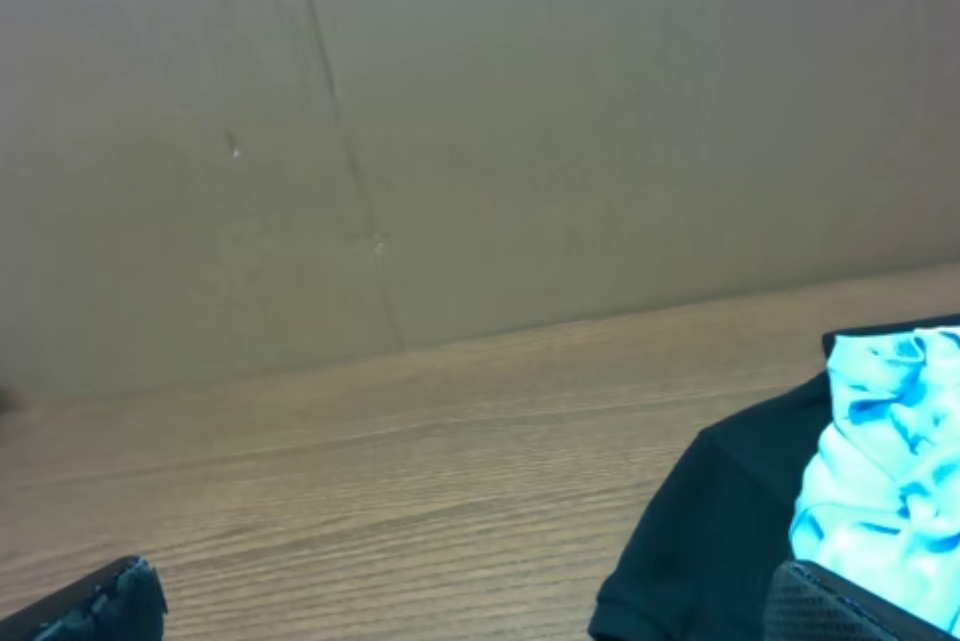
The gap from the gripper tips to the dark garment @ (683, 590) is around 0.24 metres.
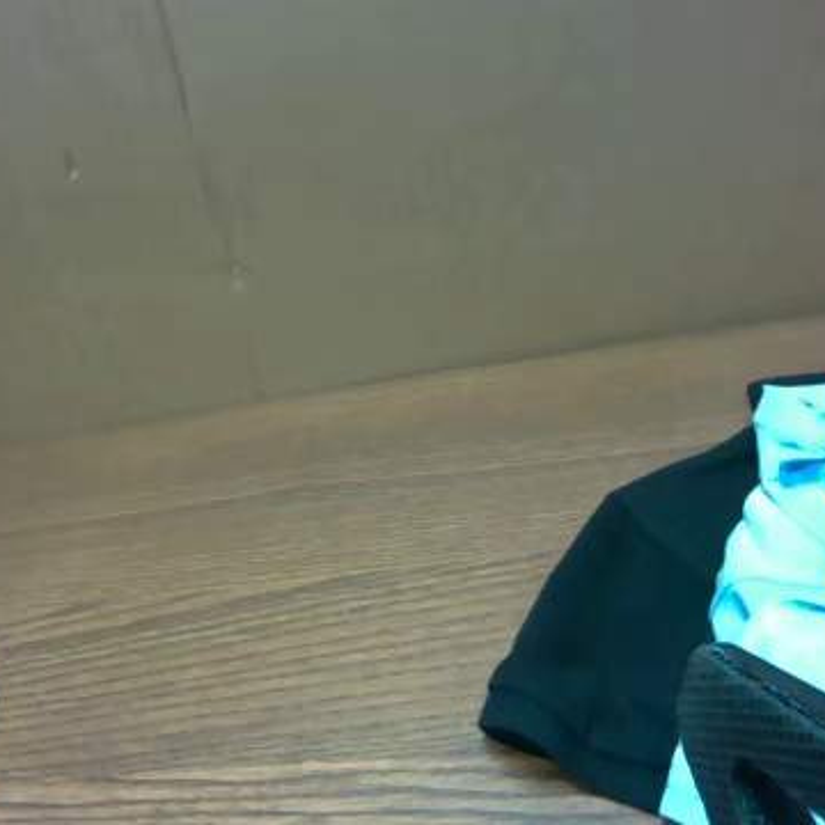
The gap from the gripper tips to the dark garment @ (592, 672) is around 0.25 metres.
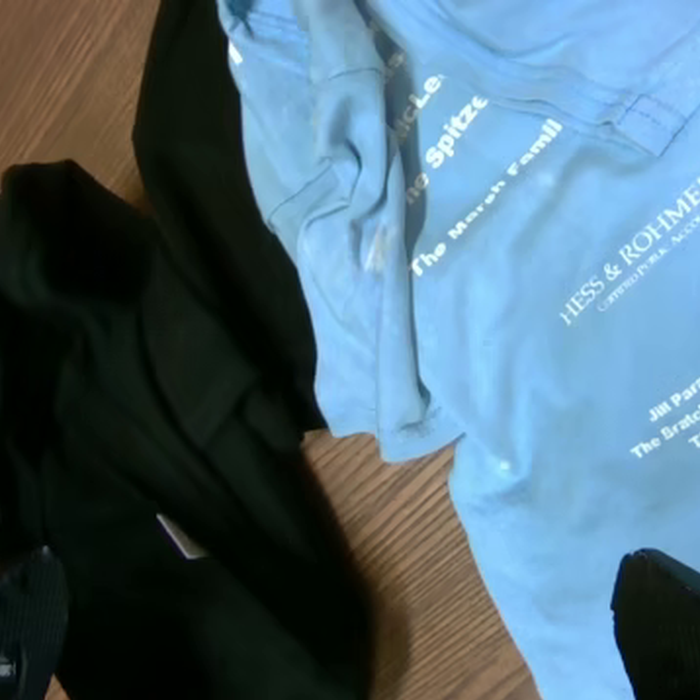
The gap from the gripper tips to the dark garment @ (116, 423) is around 0.28 metres.
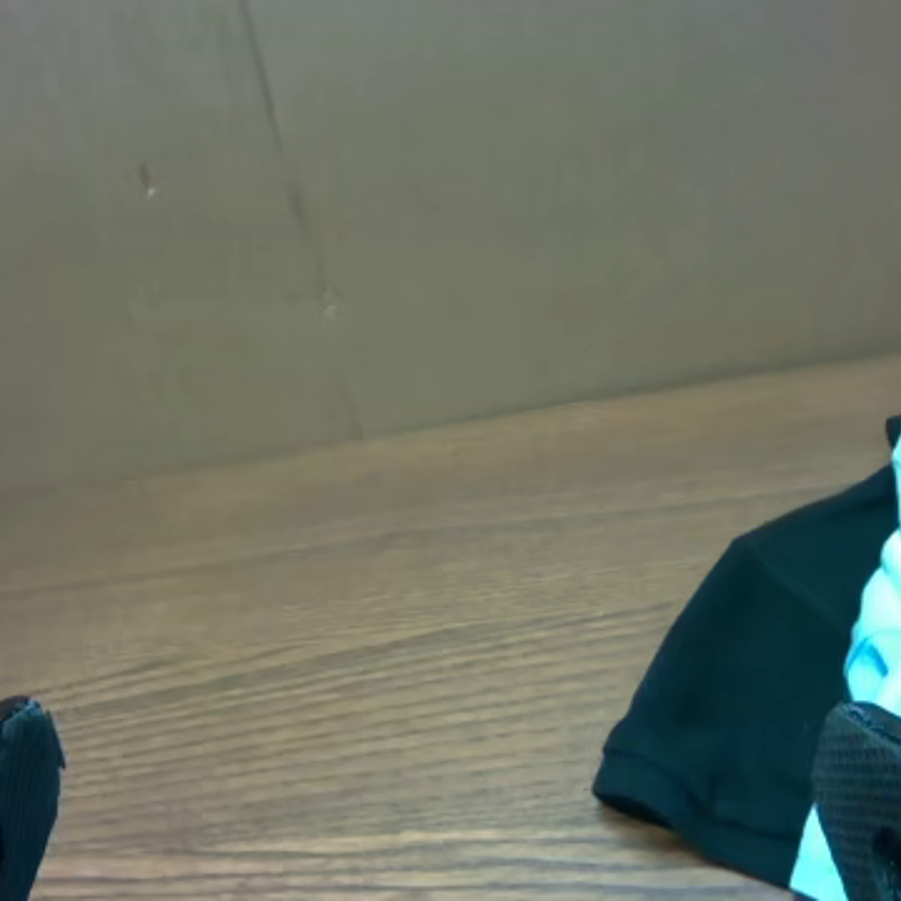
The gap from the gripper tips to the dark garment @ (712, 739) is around 0.24 metres.
